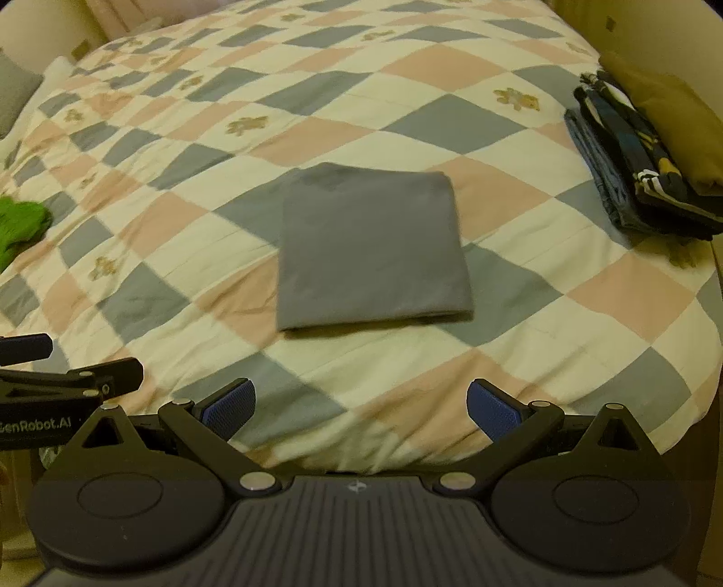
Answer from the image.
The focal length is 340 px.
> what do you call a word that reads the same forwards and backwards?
a palindrome
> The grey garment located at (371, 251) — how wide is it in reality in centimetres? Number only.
21.2
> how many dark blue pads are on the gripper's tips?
there are two dark blue pads.
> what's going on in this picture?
a black gripper is held over a bed with a diamond-patterned cover, where a folded grey cloth lies in the middle and a stack of folded clothes sits off to the right.
